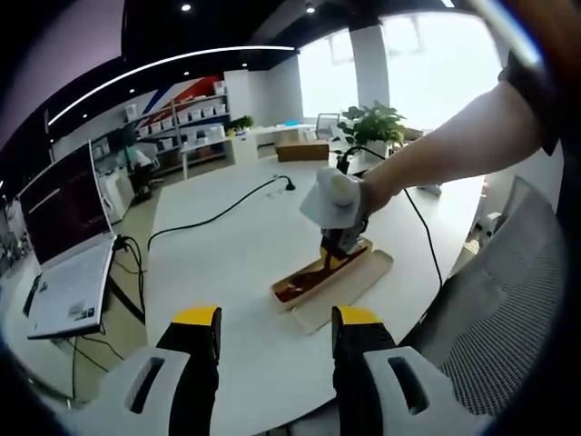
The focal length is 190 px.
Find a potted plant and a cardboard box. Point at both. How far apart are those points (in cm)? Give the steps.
Potted plant: at (374, 127), depth ≈ 89.1 cm
Cardboard box: at (313, 150), depth ≈ 103.2 cm
Difference in the image plane ≈ 35.5 cm
Depth difference = 103.2 - 89.1 = 14.1 cm
Distance = sqrt(difference in the image plane^2 + depth difference^2) = sqrt(35.5^2 + 14.1^2) = 38.2 cm
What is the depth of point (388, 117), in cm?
83.9
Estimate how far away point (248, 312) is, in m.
0.304
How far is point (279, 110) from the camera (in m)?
4.902
